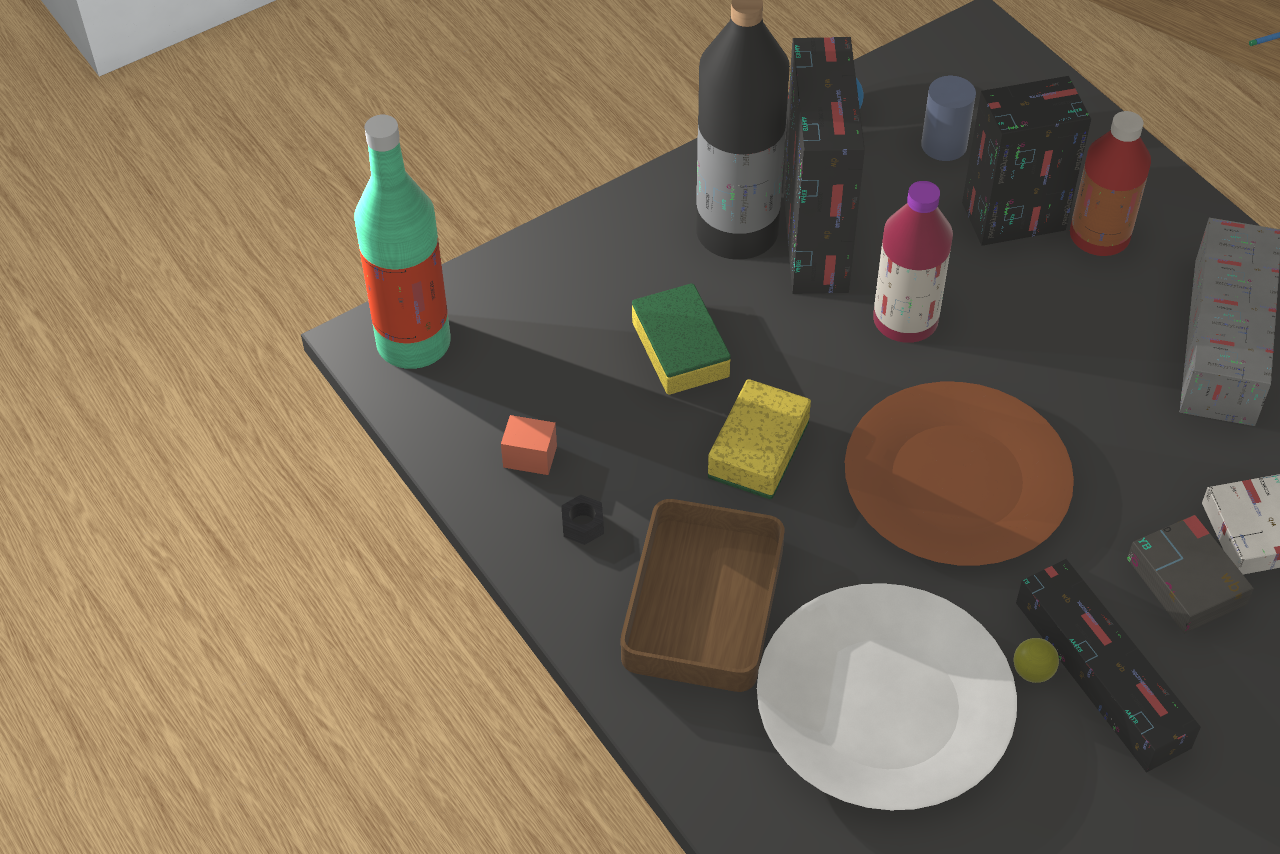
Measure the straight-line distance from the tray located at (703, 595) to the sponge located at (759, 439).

About 0.6 ft

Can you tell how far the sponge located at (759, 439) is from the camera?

About 6.4 ft

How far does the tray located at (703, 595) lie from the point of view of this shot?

About 6.2 ft

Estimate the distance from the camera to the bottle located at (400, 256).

About 6.3 ft

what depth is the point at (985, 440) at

About 6.5 ft

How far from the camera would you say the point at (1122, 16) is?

About 11.2 ft

